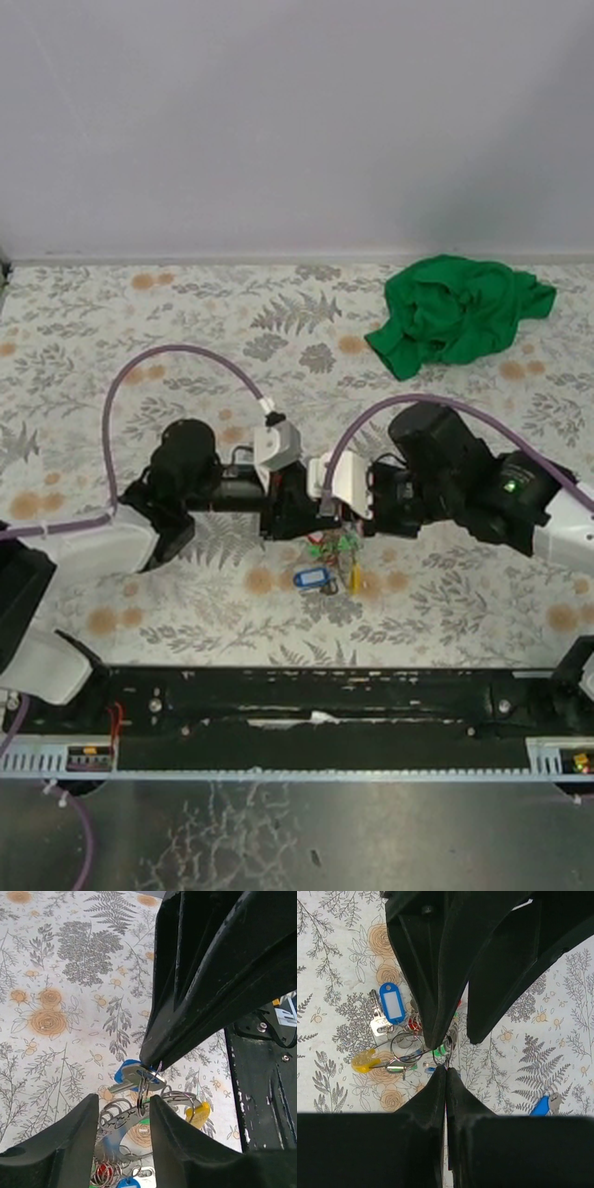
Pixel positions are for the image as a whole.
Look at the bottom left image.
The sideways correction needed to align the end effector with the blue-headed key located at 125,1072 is 0.002m to the right.
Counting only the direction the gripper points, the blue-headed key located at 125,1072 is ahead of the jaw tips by 0.017m.
